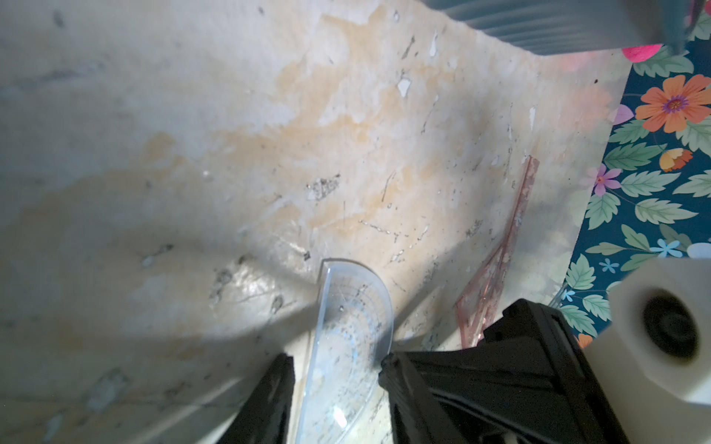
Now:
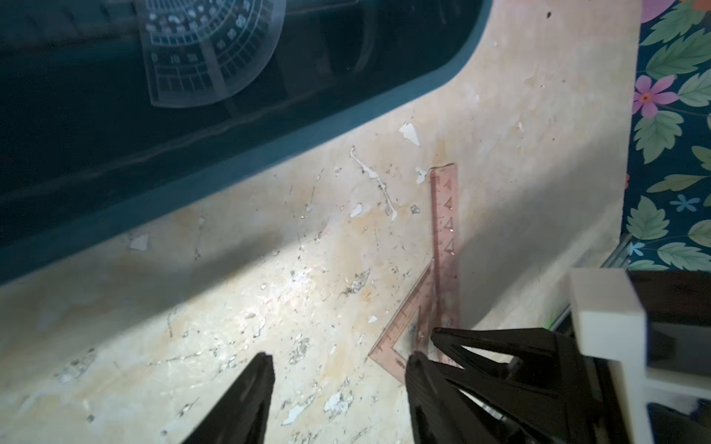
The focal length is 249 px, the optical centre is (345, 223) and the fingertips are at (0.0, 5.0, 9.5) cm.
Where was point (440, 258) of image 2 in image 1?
[513, 226]
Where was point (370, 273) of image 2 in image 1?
[481, 224]
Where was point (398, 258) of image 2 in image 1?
[494, 222]
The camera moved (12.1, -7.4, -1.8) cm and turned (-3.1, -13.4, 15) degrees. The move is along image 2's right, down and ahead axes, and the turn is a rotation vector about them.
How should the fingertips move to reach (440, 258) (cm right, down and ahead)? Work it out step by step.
Same point in image 1: (513, 226)
Lens distortion: small
Corrected for the turn = (513, 226) rotated by (3.1, 13.4, -15) degrees = (608, 149)
Parallax in x = 608 - 440 = 168 px
Pixels from centre = 608 - 345 = 263 px
Depth = (focal length * move right - pixels from centre * move ahead) / parallax = (249 * 12.1 - 263 * (-1.8)) / 168 = (3012.9 - (-473.4)) / 168 = 3486.3 / 168 = 20.8 cm
Right of the camera ~ 8.0 cm
Down from the camera ~ 2.7 cm
From the fingertips = (right, down, depth) - fingertips = (8.0, 2.7, 20.8) - (0.0, 5.0, 9.5) = (8.0, -2.3, 11.3) cm
Between the fingers? no
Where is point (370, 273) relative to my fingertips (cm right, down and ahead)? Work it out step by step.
Same point in image 1: (481, 224)
Lens distortion: small
Corrected for the turn = (481, 224) rotated by (3.1, 13.4, -15) degrees = (562, 159)
Parallax in x = 562 - 370 = 192 px
Pixels from centre = 562 - 345 = 217 px
Depth = (focal length * move right - pixels from centre * move ahead) / parallax = (249 * 12.1 - 217 * (-1.8)) / 192 = (3012.9 - (-390.6)) / 192 = 3403.5 / 192 = 17.7 cm
Right of the camera ~ 1.8 cm
Down from the camera ~ 3.4 cm
From the fingertips = (right, down, depth) - fingertips = (1.8, 3.4, 17.7) - (0.0, 5.0, 9.5) = (1.8, -1.6, 8.2) cm
Between the fingers? no
